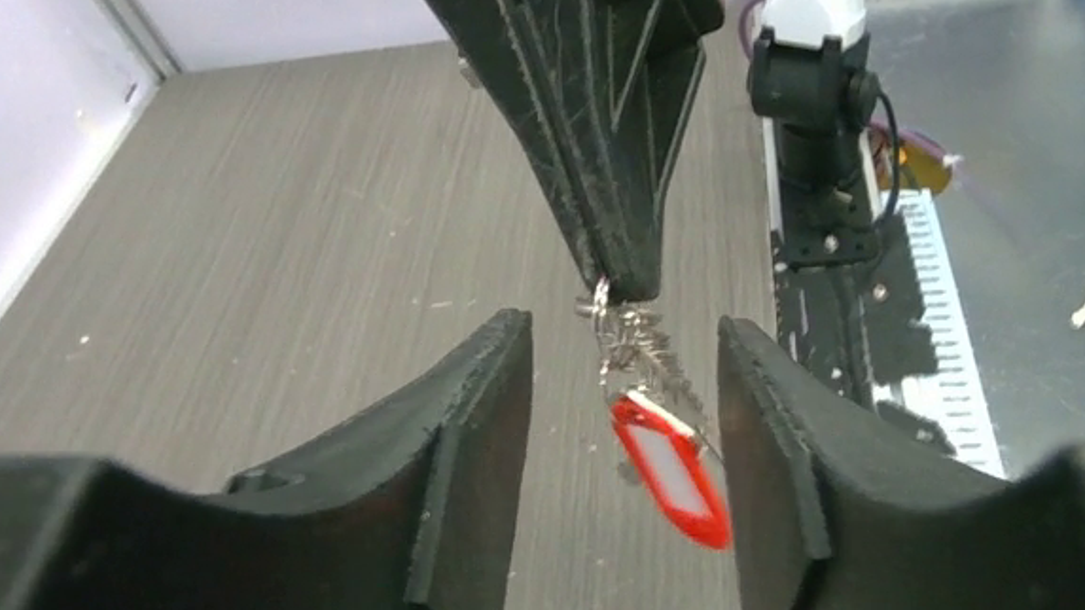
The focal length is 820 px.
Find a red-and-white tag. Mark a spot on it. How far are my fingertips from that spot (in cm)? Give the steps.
Where the fingertips would meet: at (620, 327), depth ≈ 14.9 cm
Red-and-white tag: at (659, 440), depth ≈ 17.7 cm
Ahead = object depth - fingertip depth = 17.7 - 14.9 = 2.8 cm
Right of the fingertips ≈ 0.8 cm
Down from the fingertips ≈ 2.8 cm
Straight-line distance = √(ahead² + right² + down²) = √(2.8² + 0.8² + 2.8²) = 4.0 cm
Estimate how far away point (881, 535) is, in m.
0.049
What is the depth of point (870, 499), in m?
0.062
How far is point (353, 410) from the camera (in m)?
0.610
